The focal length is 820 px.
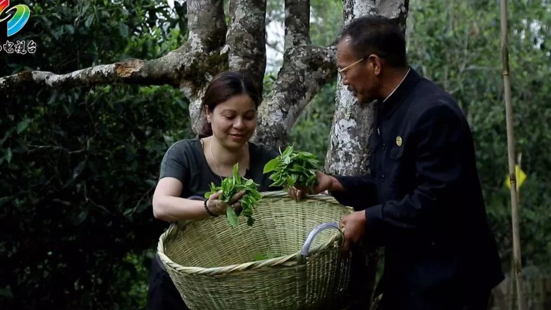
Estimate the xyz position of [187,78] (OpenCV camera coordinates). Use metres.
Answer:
(-0.42, -0.37, 3.88)

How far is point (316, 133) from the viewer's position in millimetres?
7384

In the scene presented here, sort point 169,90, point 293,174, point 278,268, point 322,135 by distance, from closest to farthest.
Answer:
1. point 278,268
2. point 293,174
3. point 169,90
4. point 322,135

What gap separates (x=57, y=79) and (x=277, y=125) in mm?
1236

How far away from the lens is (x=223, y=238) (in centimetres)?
314

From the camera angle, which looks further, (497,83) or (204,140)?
(497,83)

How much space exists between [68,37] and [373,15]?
222 centimetres

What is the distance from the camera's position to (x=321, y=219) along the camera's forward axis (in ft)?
10.0

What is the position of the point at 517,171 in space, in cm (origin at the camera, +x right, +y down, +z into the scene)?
(162, 11, 547)

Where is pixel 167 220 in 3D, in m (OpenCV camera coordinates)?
(-0.39, 0.24, 2.96)

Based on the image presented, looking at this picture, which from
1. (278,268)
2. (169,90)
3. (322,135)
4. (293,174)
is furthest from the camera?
(322,135)

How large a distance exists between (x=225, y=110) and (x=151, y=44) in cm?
213

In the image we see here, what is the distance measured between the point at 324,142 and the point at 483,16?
2.28 metres

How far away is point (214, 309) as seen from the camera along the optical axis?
2589 mm

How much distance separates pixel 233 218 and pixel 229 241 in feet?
1.55

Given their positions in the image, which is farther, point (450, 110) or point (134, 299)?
point (134, 299)

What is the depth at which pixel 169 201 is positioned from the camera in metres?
2.90

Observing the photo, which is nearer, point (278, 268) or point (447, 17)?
point (278, 268)

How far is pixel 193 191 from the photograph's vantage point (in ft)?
10.0

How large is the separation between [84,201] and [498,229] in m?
4.73

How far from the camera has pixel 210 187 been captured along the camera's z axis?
294cm

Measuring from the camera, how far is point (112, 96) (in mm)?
4874

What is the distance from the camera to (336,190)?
2936 millimetres
